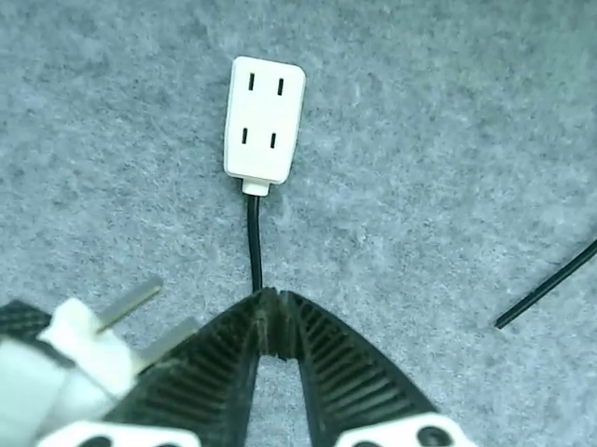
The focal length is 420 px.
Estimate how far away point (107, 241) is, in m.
0.21
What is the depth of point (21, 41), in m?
0.20
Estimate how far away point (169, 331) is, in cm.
20.8
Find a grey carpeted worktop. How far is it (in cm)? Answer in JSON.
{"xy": [448, 168], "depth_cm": 19.8}
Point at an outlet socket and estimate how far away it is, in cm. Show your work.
Pixel: (266, 120)
Endpoints: (252, 195), (270, 61)
Apparent size = sqrt((270 - 252)**2 + (195 - 61)**2) = 135 px
Actual size ~ 5.8 cm
Depth = focal length * actual size / apparent size = 420 * 5.8 / 135 = 18.0 cm
